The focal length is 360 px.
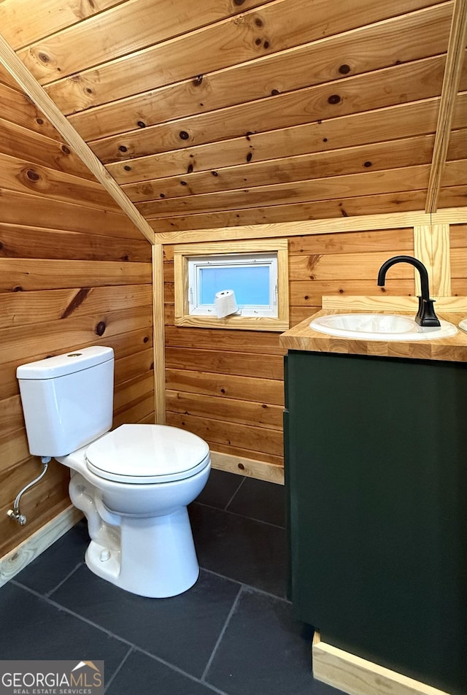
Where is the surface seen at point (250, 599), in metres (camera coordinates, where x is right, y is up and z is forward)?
(0.06, -0.88, 1.24)

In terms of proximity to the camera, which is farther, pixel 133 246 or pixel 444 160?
pixel 133 246

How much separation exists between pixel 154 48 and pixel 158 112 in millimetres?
208

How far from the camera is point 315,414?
909 millimetres

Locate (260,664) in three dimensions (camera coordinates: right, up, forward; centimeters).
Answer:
(8, -92, 103)

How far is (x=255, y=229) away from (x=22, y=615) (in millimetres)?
1823

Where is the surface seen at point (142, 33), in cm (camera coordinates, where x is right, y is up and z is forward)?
(-29, 100, 113)

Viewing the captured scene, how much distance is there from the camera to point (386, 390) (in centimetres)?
84

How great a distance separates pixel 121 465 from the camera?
1.20 metres

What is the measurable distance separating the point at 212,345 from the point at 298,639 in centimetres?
135

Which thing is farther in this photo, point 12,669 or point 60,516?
point 60,516

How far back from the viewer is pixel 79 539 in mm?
1551

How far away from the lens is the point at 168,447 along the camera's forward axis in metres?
1.32

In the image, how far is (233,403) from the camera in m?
2.02

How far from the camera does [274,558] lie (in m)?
1.42

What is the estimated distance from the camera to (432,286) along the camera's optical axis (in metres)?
1.52

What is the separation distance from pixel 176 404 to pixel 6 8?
1.83 m

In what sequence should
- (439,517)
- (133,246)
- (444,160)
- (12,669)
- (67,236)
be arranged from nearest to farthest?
1. (439,517)
2. (12,669)
3. (444,160)
4. (67,236)
5. (133,246)

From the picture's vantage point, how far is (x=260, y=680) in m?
0.99

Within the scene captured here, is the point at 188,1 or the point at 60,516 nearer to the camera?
the point at 188,1

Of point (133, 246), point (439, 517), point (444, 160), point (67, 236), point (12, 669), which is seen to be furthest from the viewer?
point (133, 246)

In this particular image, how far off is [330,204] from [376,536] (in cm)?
133

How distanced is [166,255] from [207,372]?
726 millimetres
